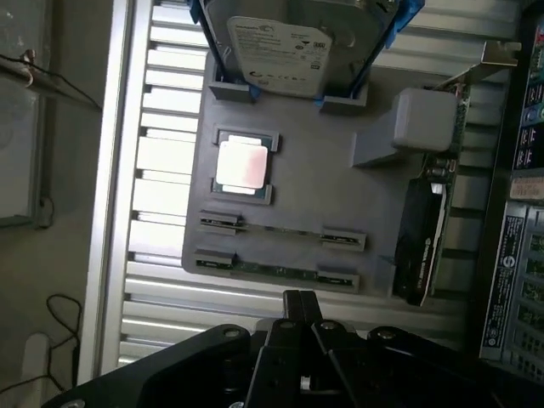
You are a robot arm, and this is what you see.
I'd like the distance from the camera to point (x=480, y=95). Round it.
about 30 cm

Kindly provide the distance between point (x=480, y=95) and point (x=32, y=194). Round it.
about 125 cm

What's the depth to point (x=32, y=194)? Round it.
about 109 cm

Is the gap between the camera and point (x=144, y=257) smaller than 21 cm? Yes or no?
no

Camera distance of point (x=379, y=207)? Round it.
about 30 cm

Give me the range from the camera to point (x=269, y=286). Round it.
about 32 cm

